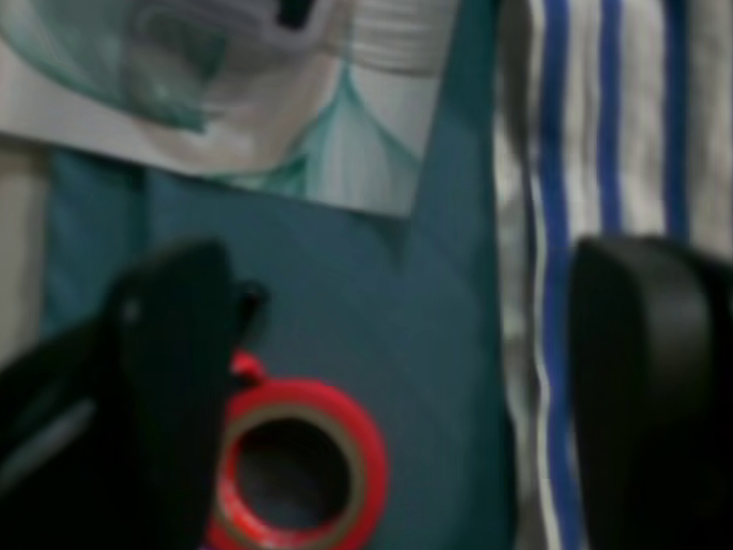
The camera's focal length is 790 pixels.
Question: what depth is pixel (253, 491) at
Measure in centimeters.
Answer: 20.3 cm

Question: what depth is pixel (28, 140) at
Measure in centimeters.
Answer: 21.6 cm

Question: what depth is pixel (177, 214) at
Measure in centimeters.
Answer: 21.0 cm

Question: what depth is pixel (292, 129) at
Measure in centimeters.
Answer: 20.8 cm

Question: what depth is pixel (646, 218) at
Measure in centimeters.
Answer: 19.7 cm

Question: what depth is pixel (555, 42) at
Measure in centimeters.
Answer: 19.2 cm

